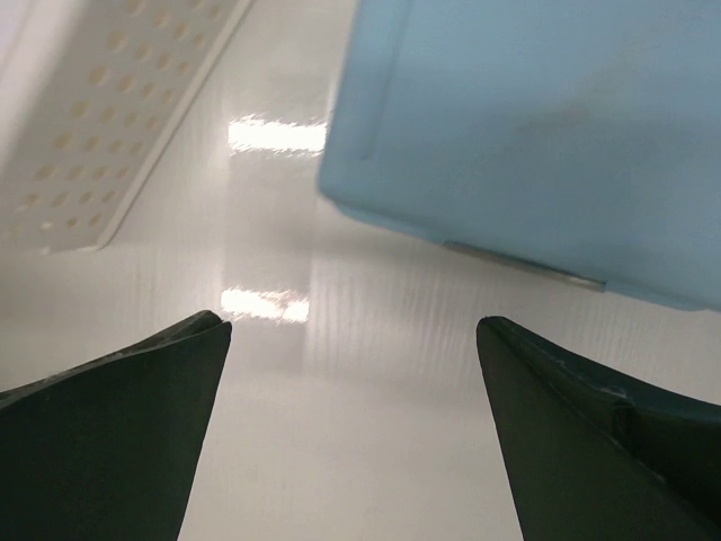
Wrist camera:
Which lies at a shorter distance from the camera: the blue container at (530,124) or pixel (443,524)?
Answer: The blue container at (530,124)
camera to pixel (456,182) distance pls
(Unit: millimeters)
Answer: Around 138 millimeters
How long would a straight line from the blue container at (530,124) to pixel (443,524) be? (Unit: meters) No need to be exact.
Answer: Around 0.24 meters
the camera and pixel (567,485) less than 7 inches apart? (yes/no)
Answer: Yes
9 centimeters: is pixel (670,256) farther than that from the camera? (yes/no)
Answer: Yes
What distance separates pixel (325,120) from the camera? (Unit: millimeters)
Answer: Around 219 millimeters
